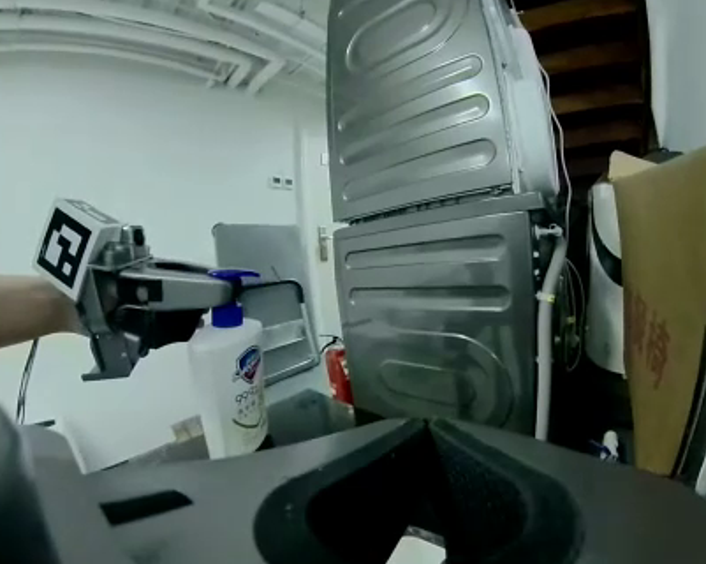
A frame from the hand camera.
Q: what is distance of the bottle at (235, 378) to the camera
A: about 25.0cm
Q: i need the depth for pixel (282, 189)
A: about 218.9cm
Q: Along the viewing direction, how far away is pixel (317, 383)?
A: about 187.8cm
